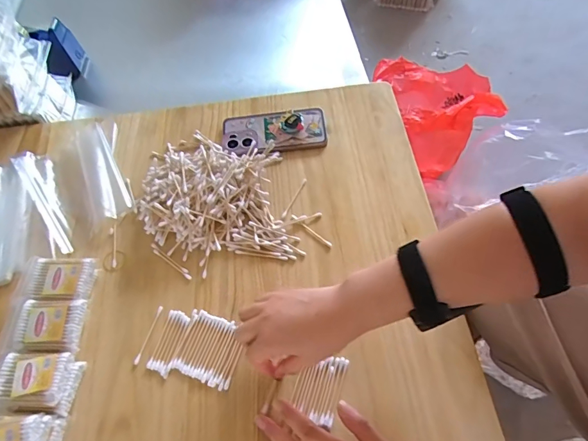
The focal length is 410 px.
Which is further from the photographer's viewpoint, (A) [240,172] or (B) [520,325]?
(A) [240,172]

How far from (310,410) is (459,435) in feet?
0.51

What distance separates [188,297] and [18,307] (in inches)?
7.77

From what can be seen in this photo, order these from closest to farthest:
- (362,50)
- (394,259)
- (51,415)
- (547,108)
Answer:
(394,259) < (51,415) < (547,108) < (362,50)

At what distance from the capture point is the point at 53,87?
749 millimetres

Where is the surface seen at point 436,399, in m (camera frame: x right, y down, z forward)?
(0.153, 0.193, 0.440)

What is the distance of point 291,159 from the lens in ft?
2.02

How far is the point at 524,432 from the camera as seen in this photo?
818mm

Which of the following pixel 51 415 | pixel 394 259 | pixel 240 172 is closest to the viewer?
pixel 394 259

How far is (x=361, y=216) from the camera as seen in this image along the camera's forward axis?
556mm

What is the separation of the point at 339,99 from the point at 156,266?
1.276ft

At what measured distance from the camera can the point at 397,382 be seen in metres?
0.45

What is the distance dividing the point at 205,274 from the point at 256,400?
0.550 feet

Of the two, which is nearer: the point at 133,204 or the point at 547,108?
the point at 133,204

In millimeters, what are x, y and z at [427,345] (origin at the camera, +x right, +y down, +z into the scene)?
(150, 141, 459)

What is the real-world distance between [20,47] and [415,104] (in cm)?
98.8

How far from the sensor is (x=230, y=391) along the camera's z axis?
45.2 cm

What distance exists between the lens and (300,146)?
2.044ft

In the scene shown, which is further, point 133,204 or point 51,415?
point 133,204

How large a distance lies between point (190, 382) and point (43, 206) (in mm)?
337

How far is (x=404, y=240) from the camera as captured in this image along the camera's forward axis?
53.0 cm

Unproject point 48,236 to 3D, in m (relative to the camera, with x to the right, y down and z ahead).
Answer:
(-0.337, 0.022, 0.561)

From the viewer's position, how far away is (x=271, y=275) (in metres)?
0.52
